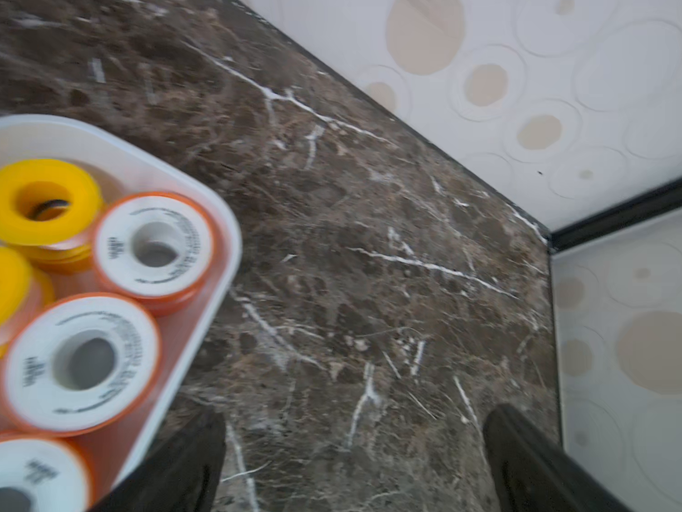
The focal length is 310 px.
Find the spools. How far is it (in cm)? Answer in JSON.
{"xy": [39, 355], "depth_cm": 16.5}
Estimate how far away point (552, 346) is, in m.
0.45
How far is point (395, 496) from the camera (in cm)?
27.5
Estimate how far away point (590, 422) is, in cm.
44.4
